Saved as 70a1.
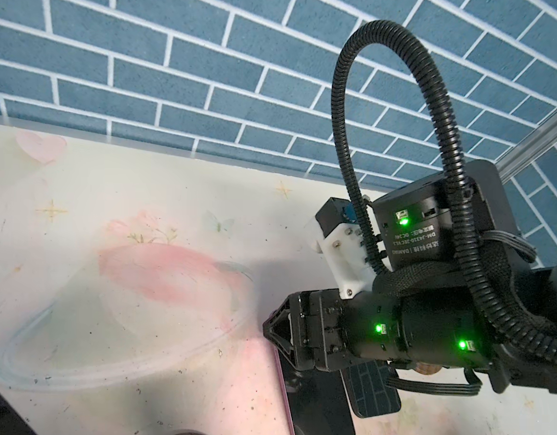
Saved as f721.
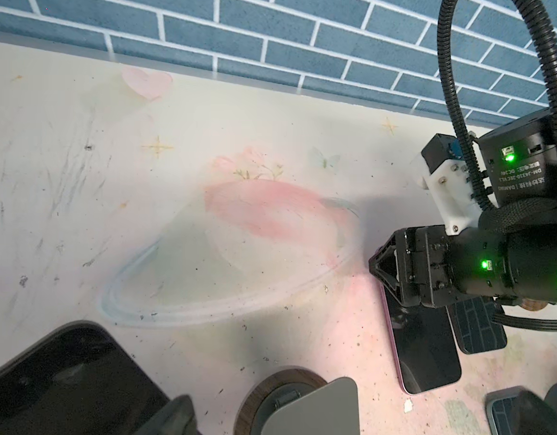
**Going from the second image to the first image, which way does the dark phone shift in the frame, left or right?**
left

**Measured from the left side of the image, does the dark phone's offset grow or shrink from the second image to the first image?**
shrink

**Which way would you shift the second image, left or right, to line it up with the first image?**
left

